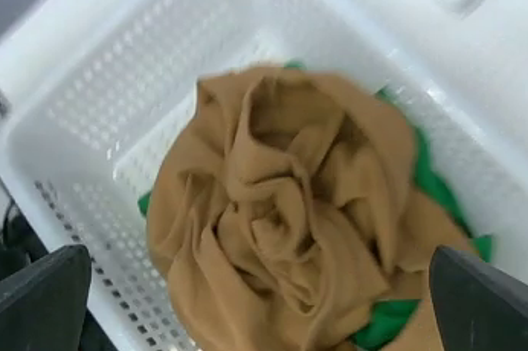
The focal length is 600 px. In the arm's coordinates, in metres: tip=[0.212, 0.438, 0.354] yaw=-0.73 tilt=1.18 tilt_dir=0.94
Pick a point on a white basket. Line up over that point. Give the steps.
White basket: pixel (81, 150)
Spot straight below the gripper: (359, 325)
Gap right in the image ≈ -0.222 m
Gap up in the image ≈ 0.146 m
Image right, in the arm's axes = (cos(yaw), sin(yaw)) = (cos(-0.73), sin(-0.73)) = (0.745, -0.667)
Image up, in the arm's axes = (-sin(yaw), cos(yaw)) = (0.667, 0.745)
Move = gap right * image right + gap up * image up = -0.222 * (0.745, -0.667) + 0.146 * (0.667, 0.745) = (-0.068, 0.257) m
New position = tip + move = (0.212, 0.438) + (-0.068, 0.257) = (0.144, 0.695) m
Length of the move = sqrt((-0.068)^2 + 0.257^2) = 0.266 m
Lined up before the move (within 0.02 m)? 0.266 >= 0.02, so no
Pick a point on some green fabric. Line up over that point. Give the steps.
Green fabric: pixel (389, 315)
Spot straight below the gripper: (359, 325)
Gap right in the image ≈ 0.019 m
Gap up in the image ≈ 0.006 m
Image right, in the arm's axes = (cos(yaw), sin(yaw)) = (cos(-0.73), sin(-0.73)) = (0.745, -0.667)
Image up, in the arm's axes = (-sin(yaw), cos(yaw)) = (0.667, 0.745)
Move = gap right * image right + gap up * image up = 0.019 * (0.745, -0.667) + 0.006 * (0.667, 0.745) = (0.018, -0.008) m
New position = tip + move = (0.212, 0.438) + (0.018, -0.008) = (0.230, 0.430) m
Length of the move = sqrt(0.018^2 + (-0.008)^2) = 0.01970 m
Lined up before the move (within 0.02 m)? 0.01970 < 0.02, so yes
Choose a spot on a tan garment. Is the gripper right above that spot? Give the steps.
Tan garment: pixel (292, 222)
Spot straight below the gripper: (359, 325)
Gap right in the image ≈ -0.032 m
Gap up in the image ≈ 0.057 m
Image right, in the arm's axes = (cos(yaw), sin(yaw)) = (cos(-0.73), sin(-0.73)) = (0.745, -0.667)
Image up, in the arm's axes = (-sin(yaw), cos(yaw)) = (0.667, 0.745)
Move = gap right * image right + gap up * image up = -0.032 * (0.745, -0.667) + 0.057 * (0.667, 0.745) = (0.014, 0.064) m
New position = tip + move = (0.212, 0.438) + (0.014, 0.064) = (0.226, 0.502) m
Length of the move = sqrt(0.014^2 + 0.064^2) = 0.066 m
Lined up (within 0.02 m)? 0.066 >= 0.02, so no
